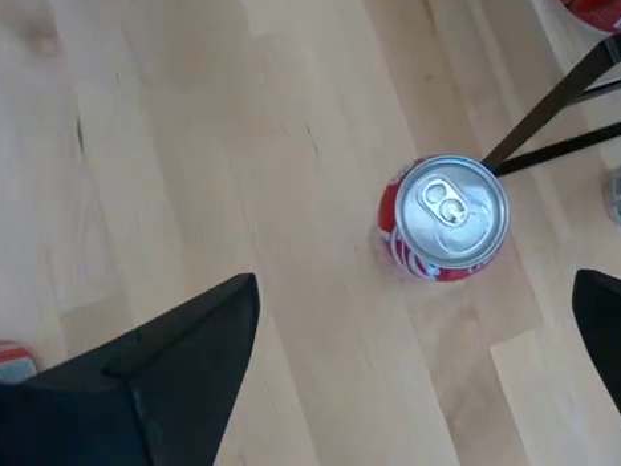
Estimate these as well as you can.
Prompt: In a left-right mirrored copy of this photo, which side shows the red can near (x=616, y=8), right or left?
Response: left

Prompt: If the photo were flipped horizontally, which side would the red canned beverage near (x=442, y=226) be on, left or right?
Response: left

Prompt: In pixel coordinates, is x of the red canned beverage near (x=442, y=226) minus x of the red can near (x=616, y=8) positive or negative?
Response: negative

Prompt: If you slide a card upward over the picture from the bottom, which of the red can near (x=616, y=8) or the red canned beverage near (x=442, y=226) disappears sooner?
Response: the red canned beverage

